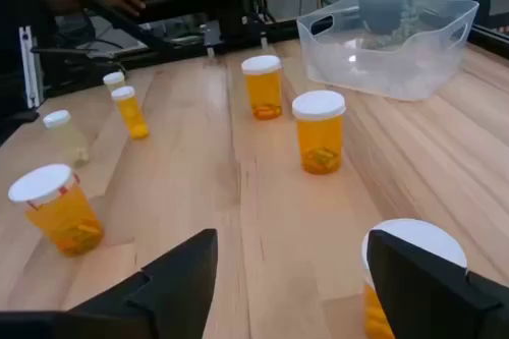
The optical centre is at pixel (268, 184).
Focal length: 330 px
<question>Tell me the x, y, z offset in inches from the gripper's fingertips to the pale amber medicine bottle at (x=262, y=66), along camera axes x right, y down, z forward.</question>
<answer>-0.6, -6.1, 10.4</answer>
